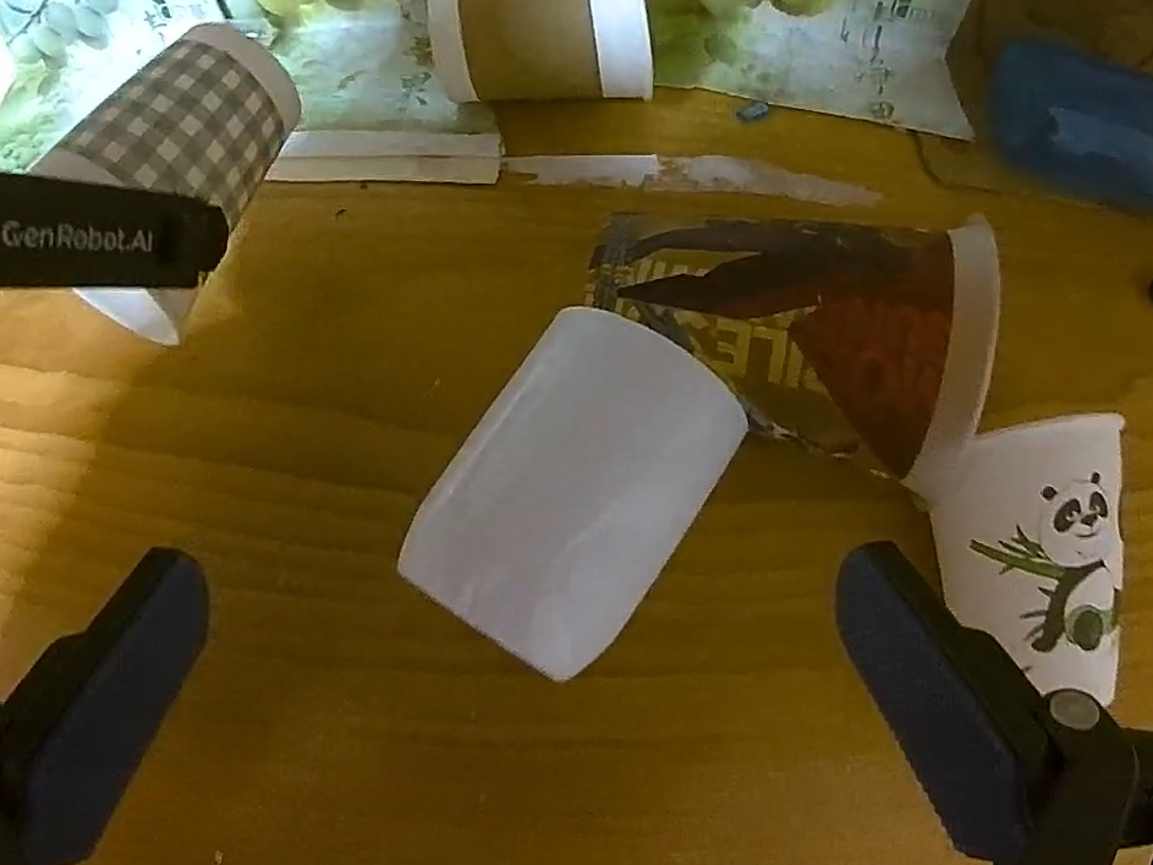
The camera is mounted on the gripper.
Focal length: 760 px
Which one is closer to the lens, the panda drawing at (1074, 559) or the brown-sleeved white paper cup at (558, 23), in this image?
panda drawing
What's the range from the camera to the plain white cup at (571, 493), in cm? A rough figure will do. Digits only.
18
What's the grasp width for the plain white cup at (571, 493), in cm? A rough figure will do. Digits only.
6
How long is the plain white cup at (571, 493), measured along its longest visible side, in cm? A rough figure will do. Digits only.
9
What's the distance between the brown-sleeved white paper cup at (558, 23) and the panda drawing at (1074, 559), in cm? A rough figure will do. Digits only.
24
